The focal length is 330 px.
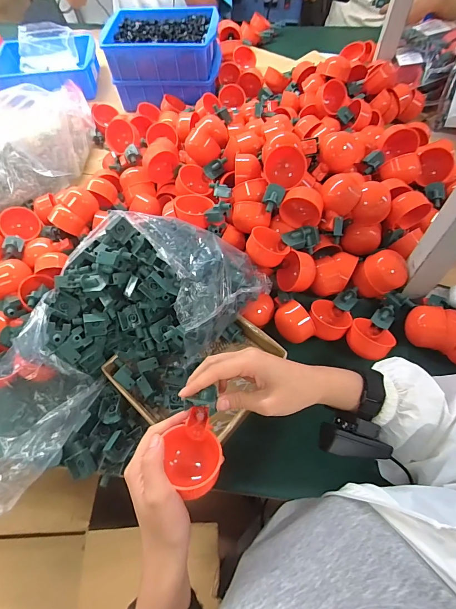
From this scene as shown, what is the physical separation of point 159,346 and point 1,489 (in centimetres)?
26.1

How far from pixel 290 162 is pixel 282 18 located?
63.47 inches

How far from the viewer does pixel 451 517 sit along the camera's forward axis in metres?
0.247

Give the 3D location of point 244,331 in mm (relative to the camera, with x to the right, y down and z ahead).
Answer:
(25, 41, 507)

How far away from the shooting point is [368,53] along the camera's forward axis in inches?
32.42

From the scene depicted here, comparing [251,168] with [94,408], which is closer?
[94,408]

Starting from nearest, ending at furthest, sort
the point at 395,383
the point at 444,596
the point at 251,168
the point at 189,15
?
the point at 444,596 < the point at 395,383 < the point at 251,168 < the point at 189,15

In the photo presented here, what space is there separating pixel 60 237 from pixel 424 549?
0.640m

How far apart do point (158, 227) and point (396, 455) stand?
40.1 cm

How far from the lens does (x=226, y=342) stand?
0.509 m

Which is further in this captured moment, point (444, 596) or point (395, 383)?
point (395, 383)

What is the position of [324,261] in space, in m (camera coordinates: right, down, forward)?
(0.151, -0.068, 0.525)

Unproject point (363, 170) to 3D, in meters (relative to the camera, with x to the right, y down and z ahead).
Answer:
(0.236, -0.233, 0.583)

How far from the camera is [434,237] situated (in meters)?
0.441

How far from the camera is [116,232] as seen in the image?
0.444 meters

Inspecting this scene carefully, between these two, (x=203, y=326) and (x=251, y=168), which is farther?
(x=251, y=168)

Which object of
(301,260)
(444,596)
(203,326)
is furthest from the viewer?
(301,260)

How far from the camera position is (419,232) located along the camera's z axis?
533 mm

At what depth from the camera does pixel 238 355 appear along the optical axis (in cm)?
33.2

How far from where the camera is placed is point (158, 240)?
43.2 cm

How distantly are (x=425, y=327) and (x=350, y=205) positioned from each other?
0.205 metres

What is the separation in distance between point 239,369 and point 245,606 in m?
0.186

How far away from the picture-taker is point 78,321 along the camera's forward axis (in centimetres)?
44.9
